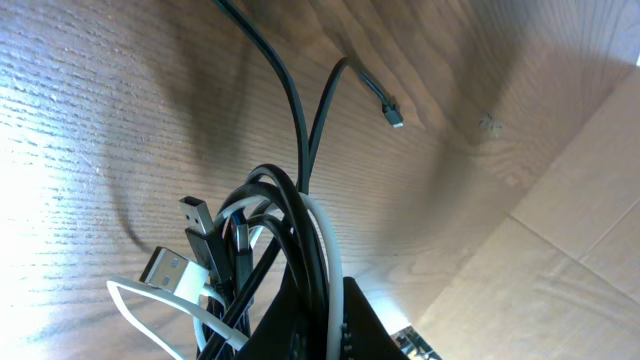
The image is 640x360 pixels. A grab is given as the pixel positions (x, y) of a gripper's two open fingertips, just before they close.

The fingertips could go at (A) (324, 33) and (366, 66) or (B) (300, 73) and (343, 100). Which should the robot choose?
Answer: B

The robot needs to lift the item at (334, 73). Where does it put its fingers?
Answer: [[304, 76], [341, 97]]

